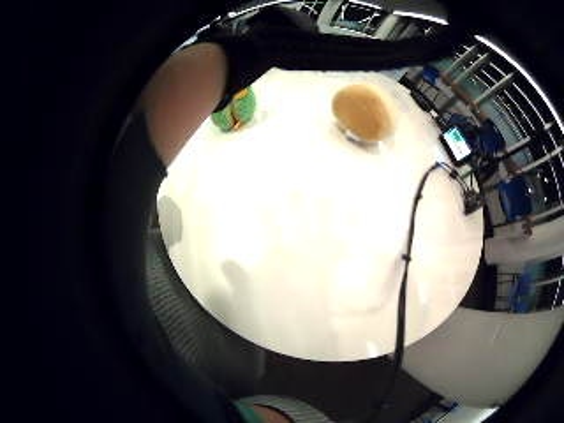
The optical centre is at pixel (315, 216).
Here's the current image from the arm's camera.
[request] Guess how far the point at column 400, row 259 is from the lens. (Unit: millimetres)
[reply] Around 182 millimetres.
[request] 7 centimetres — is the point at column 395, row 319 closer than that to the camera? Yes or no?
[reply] No.
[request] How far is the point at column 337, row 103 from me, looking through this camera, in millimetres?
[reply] Around 163 millimetres.
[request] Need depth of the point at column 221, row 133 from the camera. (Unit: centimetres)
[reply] Around 17.8 centimetres.
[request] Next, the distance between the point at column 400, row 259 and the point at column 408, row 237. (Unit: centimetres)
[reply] Around 4.1 centimetres.
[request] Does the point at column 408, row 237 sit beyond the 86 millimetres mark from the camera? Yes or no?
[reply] Yes.
